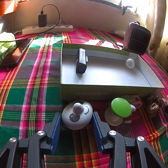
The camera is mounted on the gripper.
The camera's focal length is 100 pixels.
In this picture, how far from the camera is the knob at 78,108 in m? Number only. 0.106
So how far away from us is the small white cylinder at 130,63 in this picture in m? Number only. 0.248
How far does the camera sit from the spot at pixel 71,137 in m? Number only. 0.111
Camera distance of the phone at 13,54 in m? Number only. 0.218
